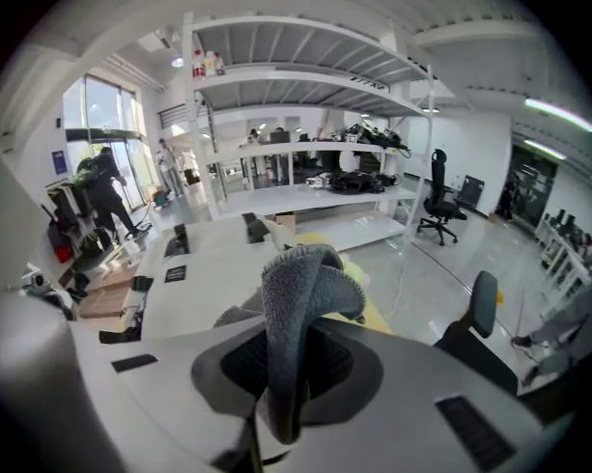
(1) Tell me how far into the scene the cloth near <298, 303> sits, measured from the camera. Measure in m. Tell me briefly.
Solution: Roughly 0.073 m.
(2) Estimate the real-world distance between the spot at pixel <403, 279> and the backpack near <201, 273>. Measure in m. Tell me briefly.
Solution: It's about 1.505 m.
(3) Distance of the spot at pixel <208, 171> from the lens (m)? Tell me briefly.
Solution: The depth is 0.717 m.
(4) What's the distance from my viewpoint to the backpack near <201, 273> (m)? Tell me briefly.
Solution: Roughly 0.208 m from the viewpoint.
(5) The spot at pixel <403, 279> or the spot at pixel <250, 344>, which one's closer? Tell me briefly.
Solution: The spot at pixel <250, 344>, I think.
